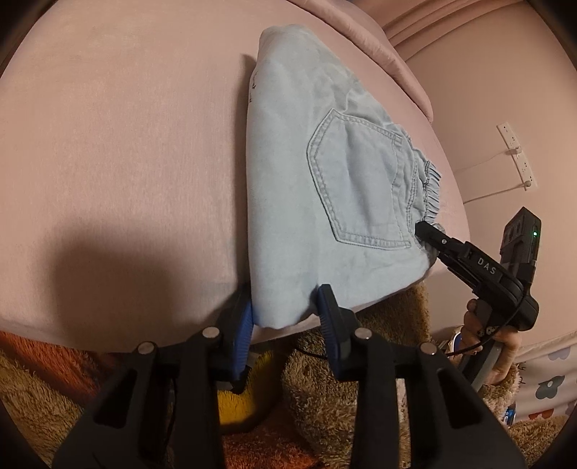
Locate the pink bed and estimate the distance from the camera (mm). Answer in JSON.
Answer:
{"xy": [126, 152], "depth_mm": 79}

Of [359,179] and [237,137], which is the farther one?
[359,179]

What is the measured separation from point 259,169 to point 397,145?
17.3 cm

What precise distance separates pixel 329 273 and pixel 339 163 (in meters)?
0.081

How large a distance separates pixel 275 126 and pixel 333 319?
108 mm

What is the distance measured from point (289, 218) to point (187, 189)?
0.054 m

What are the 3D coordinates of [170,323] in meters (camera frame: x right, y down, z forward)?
(-0.051, 0.037, 0.083)

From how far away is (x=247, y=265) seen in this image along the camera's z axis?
0.364 feet

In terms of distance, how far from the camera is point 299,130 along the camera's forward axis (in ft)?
0.440

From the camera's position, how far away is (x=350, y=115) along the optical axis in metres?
0.168

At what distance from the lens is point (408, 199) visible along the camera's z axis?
21.1cm

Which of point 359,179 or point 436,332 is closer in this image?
point 359,179

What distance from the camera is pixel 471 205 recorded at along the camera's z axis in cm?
80.1

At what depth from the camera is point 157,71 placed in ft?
0.311

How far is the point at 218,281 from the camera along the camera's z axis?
0.100 meters

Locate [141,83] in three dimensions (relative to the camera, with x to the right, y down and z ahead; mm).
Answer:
(-88, -95, 87)

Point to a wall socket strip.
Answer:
(516,152)

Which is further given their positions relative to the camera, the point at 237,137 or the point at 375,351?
the point at 237,137

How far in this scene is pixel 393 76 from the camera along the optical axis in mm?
569
